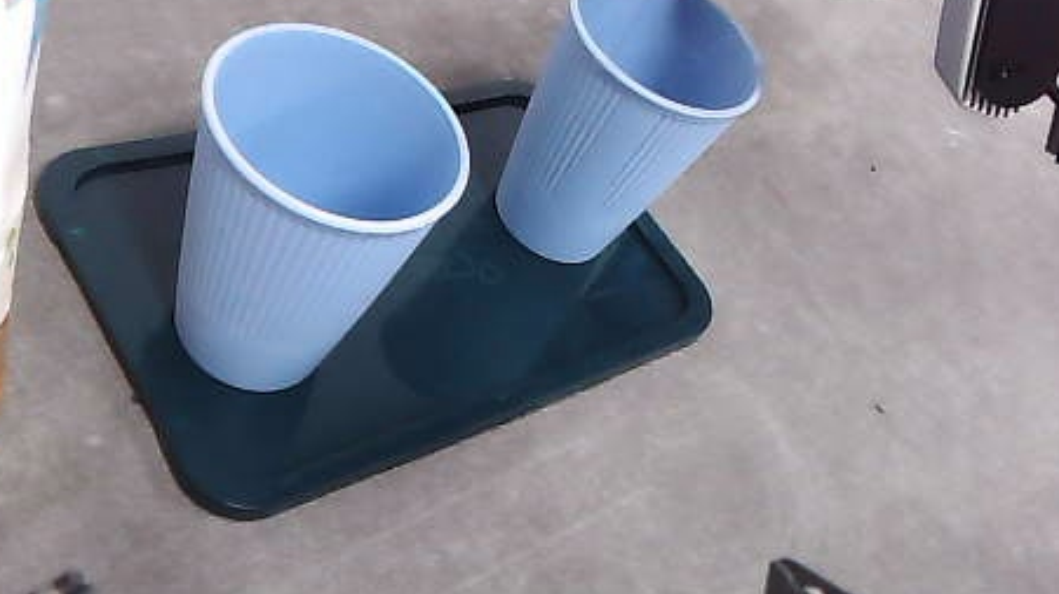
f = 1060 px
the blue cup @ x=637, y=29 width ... 7.0 centimetres
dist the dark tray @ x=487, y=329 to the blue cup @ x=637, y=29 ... 14.1 centimetres
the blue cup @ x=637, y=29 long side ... 12.0 centimetres
